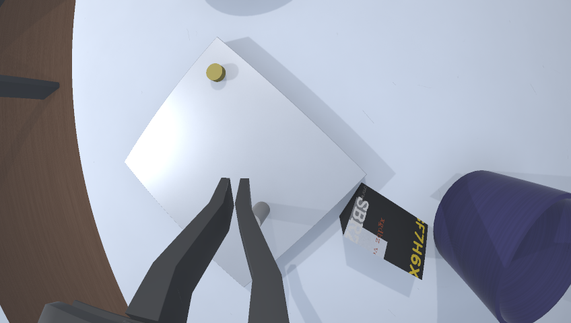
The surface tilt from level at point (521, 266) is 90 degrees.
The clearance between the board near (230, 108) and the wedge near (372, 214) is 5 mm.
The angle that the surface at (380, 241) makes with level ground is 53 degrees.
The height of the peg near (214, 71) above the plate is 7 mm.
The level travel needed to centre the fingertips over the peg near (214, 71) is 82 mm.
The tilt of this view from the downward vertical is 10 degrees.
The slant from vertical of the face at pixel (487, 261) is 0 degrees.
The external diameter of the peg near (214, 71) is 13 mm.
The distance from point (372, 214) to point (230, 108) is 126 mm.
